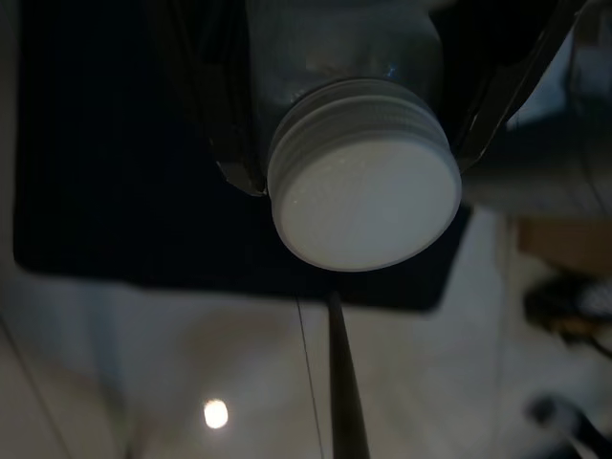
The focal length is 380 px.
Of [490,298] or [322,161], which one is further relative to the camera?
[490,298]

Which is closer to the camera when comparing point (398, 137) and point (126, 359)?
point (398, 137)

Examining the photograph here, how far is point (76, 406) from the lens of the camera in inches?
32.77

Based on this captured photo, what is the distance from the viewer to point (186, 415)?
89.9 cm

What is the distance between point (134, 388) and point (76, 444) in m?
0.18

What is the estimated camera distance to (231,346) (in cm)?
87.6

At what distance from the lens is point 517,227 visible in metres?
0.92

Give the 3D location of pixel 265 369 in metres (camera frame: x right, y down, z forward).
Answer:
(-0.094, 0.315, 0.906)

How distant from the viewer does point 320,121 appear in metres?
0.07

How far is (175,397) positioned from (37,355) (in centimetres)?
30.2

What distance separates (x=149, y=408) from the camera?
87.2cm

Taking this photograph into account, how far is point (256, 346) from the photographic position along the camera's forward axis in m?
0.89

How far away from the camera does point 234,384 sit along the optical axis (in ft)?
2.97

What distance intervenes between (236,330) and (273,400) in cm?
21.4

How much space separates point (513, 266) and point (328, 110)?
103.5cm

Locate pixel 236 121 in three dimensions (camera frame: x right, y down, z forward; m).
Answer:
(-0.013, -0.022, 0.073)

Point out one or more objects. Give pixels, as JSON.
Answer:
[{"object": "white cap", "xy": [365, 197]}]
